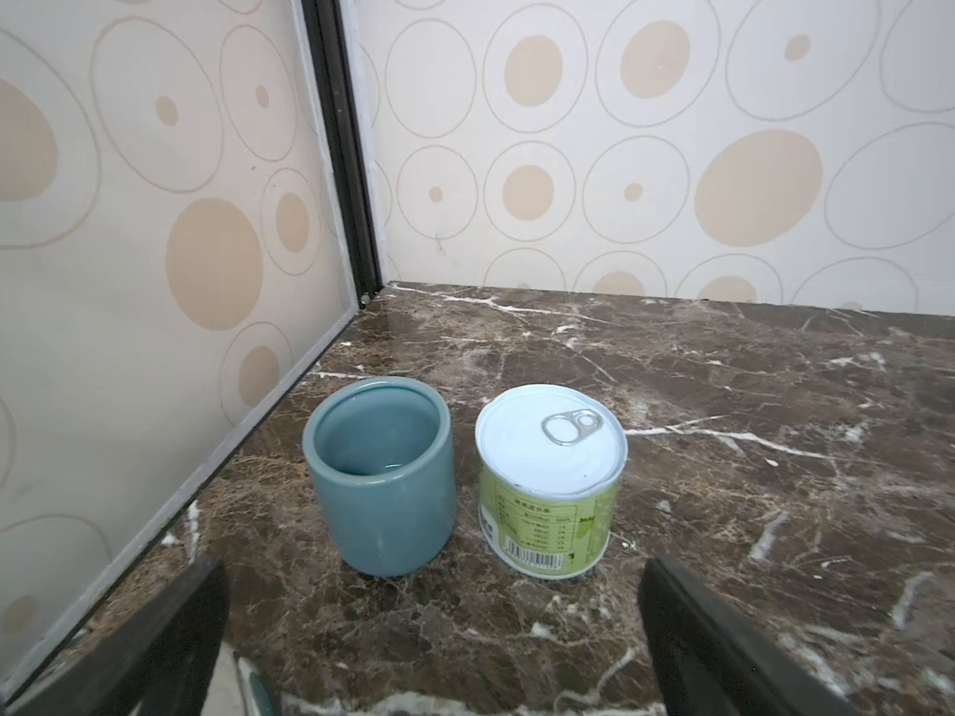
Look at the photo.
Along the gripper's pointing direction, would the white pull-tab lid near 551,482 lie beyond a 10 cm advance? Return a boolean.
false
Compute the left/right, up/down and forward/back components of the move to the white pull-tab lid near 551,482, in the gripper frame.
right by 5.4 cm, down by 5.1 cm, forward by 8.1 cm
